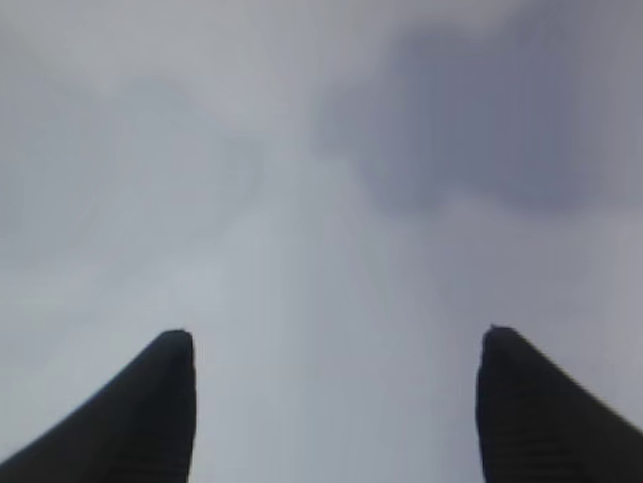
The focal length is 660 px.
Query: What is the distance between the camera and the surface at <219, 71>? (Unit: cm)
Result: Roughly 22.4 cm from the viewpoint.
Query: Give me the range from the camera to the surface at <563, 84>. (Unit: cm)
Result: It's roughly 22.3 cm from the lens.
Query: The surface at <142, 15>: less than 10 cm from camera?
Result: no
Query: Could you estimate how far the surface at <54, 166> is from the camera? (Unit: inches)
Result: Roughly 9.0 in.
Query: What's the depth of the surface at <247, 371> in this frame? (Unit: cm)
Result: About 23.8 cm from the camera.
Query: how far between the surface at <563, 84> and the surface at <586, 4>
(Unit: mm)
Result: It comes to 28 mm.
